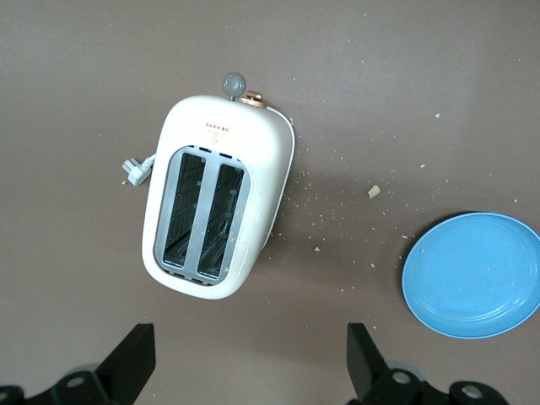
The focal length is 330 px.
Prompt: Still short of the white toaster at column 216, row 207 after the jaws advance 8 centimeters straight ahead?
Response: Yes

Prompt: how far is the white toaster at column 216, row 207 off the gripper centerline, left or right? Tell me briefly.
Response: My estimate is 5.2 centimeters to the left.

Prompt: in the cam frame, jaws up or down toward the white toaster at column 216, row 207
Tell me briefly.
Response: Shift up, then it points at the white toaster at column 216, row 207.

